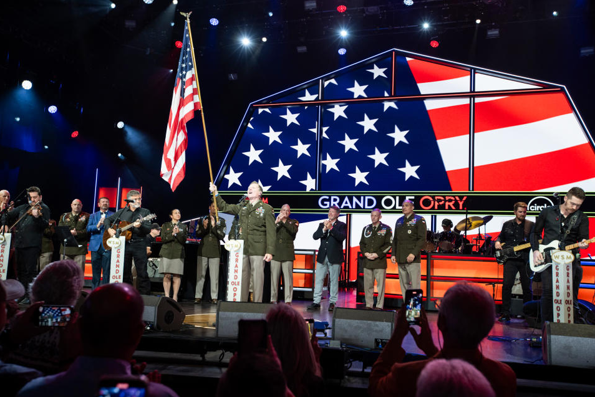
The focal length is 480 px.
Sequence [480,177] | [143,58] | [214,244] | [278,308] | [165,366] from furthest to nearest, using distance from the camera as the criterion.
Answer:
[143,58] > [480,177] > [214,244] > [165,366] > [278,308]

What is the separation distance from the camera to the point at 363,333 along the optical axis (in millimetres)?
4448

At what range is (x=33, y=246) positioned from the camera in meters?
7.99

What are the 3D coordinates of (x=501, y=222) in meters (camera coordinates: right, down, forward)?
(4.56, 0.53, 10.68)

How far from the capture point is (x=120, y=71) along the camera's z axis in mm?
13295

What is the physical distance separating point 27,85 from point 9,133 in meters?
1.48

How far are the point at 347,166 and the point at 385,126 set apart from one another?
4.44 feet

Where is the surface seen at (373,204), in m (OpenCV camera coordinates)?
(1.85, 0.15, 11.57)

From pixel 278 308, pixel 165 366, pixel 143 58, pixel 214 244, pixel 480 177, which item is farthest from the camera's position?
pixel 143 58

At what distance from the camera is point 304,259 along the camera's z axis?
33.7 feet

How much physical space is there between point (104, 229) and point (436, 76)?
8.23 meters

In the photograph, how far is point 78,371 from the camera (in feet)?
5.17

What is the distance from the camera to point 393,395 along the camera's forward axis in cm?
194

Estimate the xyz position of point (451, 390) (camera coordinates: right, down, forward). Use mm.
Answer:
(403, 501, 1247)

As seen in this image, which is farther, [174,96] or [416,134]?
[416,134]

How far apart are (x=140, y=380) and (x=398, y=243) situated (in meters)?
7.18

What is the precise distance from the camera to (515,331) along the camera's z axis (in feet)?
20.8

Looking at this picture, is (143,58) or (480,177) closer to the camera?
(480,177)

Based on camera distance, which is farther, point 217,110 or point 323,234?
point 217,110

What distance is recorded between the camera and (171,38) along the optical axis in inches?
499

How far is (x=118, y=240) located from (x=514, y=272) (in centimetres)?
616

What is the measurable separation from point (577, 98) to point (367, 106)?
4620 mm

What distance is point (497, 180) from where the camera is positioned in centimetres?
1085
